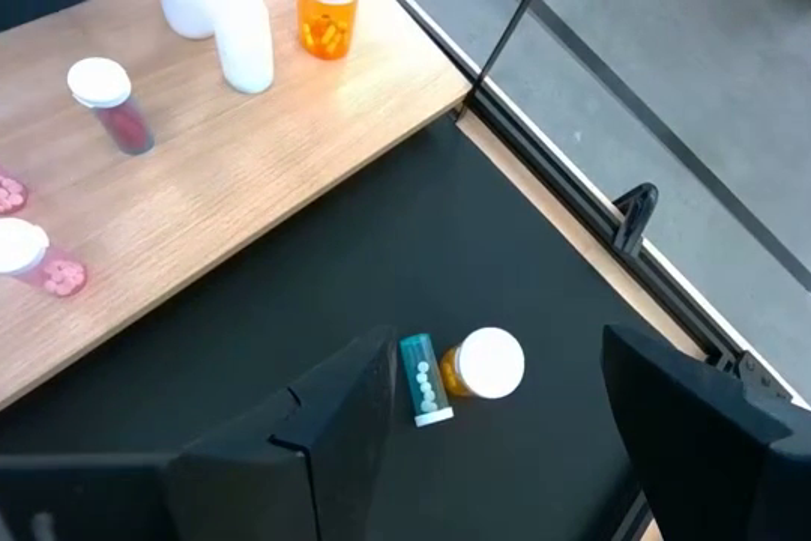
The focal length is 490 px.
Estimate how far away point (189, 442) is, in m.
0.310
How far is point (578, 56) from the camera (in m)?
1.698
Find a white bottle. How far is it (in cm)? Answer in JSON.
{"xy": [232, 30], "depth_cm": 29.1}
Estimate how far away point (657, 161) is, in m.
1.658
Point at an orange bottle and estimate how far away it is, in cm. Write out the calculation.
Position in the image: (332, 32)
Edge pixels: (299, 30), (353, 30)
Apparent span = 353 - 299 = 54 px
True span ≈ 3.9 cm
Depth = focal length * true span / apparent span = 490 * 3.9 / 54 = 35.4 cm
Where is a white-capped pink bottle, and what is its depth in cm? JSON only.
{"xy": [24, 260], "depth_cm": 22.1}
